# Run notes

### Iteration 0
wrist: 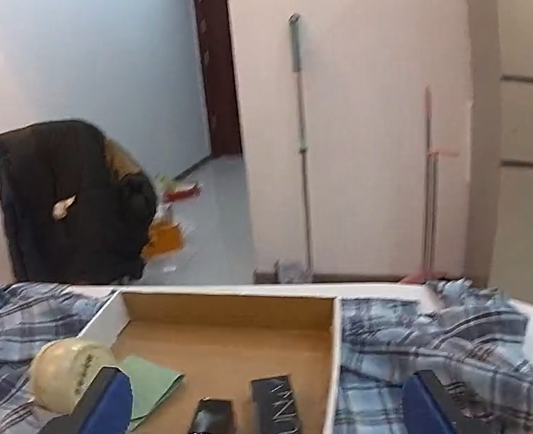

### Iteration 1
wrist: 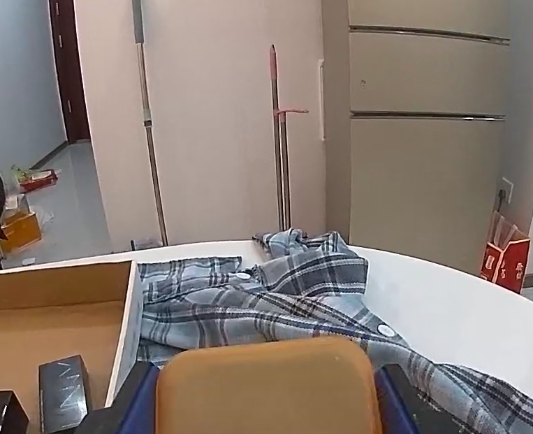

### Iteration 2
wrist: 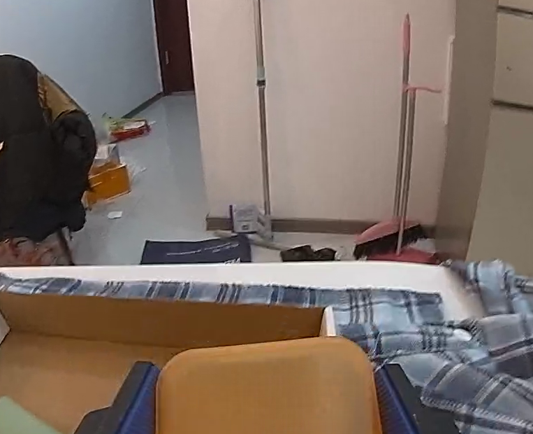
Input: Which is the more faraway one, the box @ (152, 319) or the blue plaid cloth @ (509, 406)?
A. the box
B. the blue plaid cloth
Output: A. the box
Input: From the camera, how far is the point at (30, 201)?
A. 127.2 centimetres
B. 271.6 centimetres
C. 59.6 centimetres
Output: A. 127.2 centimetres
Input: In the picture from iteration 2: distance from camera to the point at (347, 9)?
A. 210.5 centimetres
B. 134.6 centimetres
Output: B. 134.6 centimetres
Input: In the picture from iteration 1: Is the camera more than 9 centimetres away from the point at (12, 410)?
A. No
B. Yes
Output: B. Yes
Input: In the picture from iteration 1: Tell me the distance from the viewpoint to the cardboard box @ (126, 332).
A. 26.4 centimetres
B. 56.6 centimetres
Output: A. 26.4 centimetres
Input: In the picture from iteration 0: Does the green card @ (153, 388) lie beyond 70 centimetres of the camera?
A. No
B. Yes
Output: A. No
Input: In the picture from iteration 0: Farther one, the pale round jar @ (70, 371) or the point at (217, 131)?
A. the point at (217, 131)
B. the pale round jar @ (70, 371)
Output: A. the point at (217, 131)
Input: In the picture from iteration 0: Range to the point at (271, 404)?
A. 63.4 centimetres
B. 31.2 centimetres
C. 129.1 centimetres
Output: B. 31.2 centimetres
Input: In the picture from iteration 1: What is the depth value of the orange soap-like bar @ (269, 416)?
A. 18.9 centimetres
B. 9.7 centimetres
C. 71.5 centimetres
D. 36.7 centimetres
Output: B. 9.7 centimetres
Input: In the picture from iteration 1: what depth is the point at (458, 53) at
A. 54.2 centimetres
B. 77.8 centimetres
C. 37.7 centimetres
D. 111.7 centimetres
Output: D. 111.7 centimetres
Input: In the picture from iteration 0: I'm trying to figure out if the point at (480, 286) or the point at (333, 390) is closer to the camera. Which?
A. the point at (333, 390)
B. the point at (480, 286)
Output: A. the point at (333, 390)
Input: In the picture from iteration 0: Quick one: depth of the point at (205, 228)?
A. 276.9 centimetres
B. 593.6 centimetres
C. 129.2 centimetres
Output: A. 276.9 centimetres
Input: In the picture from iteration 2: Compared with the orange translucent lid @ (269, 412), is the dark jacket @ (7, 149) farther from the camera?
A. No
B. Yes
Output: B. Yes
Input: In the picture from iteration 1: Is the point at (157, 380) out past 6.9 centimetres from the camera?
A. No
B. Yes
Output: B. Yes
